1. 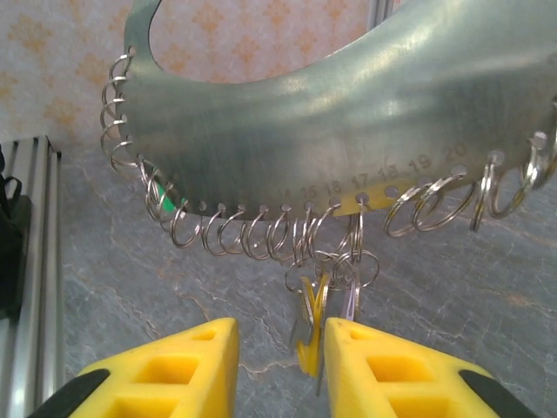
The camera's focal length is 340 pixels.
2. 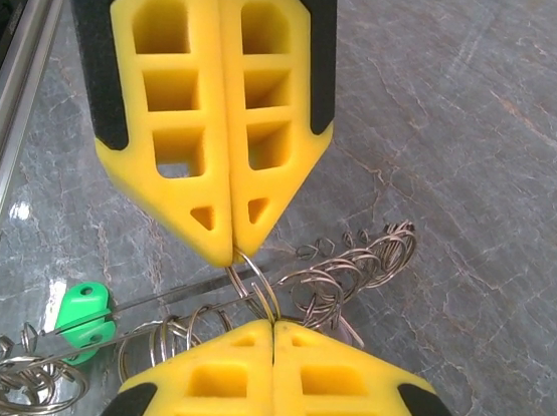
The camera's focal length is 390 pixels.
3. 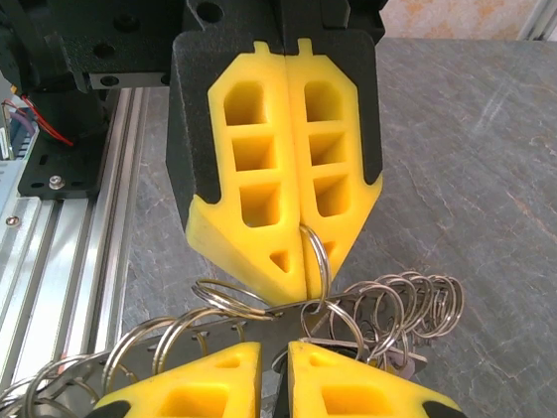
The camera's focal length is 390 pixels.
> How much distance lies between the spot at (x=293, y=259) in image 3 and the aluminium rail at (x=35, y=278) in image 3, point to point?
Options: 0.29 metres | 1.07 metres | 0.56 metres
0.29 metres
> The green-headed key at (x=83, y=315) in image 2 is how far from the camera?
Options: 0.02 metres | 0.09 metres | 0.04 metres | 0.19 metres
0.19 metres
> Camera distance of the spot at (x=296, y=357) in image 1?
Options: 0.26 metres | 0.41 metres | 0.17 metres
0.26 metres
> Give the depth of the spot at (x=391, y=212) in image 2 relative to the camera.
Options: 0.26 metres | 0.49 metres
0.26 metres
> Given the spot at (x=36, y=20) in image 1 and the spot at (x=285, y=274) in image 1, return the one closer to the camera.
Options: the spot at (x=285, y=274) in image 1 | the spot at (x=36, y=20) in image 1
the spot at (x=285, y=274) in image 1
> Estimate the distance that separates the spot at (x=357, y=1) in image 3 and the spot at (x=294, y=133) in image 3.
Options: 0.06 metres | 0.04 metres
0.06 metres
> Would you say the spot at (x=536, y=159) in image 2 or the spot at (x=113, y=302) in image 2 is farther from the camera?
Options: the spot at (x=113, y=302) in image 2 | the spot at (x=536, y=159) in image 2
the spot at (x=536, y=159) in image 2
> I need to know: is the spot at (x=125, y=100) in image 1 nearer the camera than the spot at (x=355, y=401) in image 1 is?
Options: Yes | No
No
